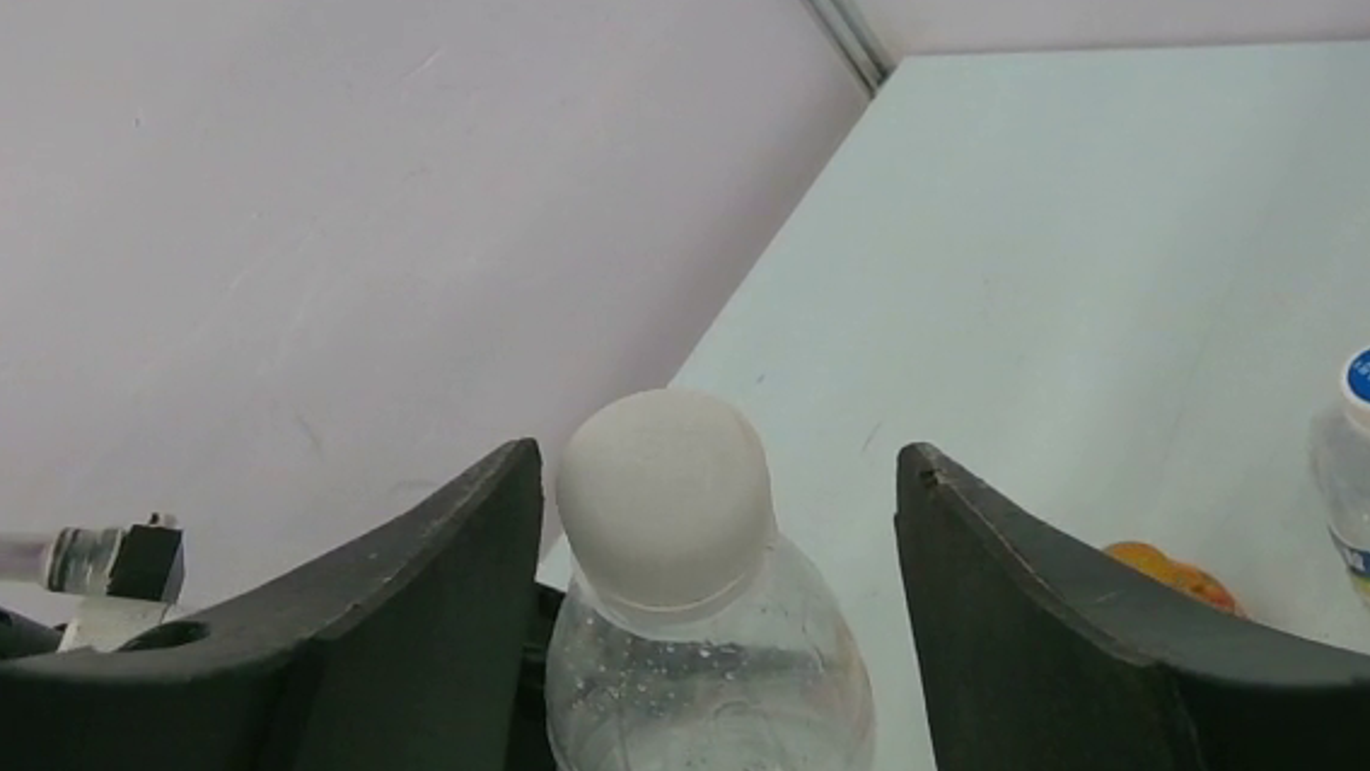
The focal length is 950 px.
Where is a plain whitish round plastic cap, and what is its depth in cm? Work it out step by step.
Location: (660, 477)
Opposite edges: (651, 393), (679, 616)
Span in pixels = √((679 - 651)² + (616 - 393)²) = 225 px
Physical span ≈ 3.4 cm
Depth = focal length · physical span / span in pixels = 950 · 3.4 / 225 = 14.4 cm
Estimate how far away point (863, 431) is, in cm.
69.5
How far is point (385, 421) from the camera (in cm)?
78.7
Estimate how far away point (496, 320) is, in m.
0.82
